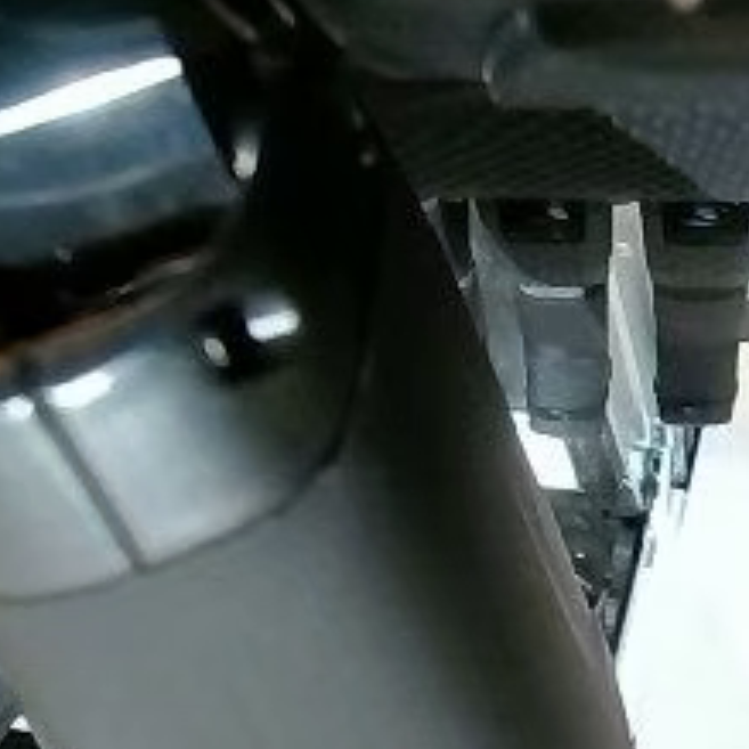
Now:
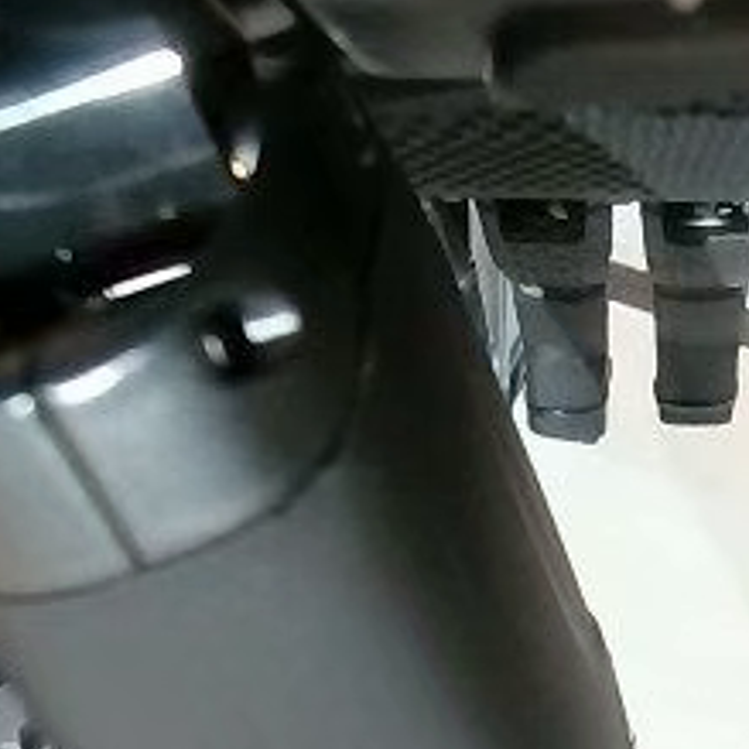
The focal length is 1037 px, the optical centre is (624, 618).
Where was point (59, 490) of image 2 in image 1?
on the gripper
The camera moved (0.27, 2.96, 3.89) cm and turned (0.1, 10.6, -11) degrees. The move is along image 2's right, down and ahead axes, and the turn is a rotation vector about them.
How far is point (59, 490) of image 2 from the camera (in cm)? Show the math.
Match in image 1: it moves with the camera, so can't triangulate
Depth ≈ 4.9 cm
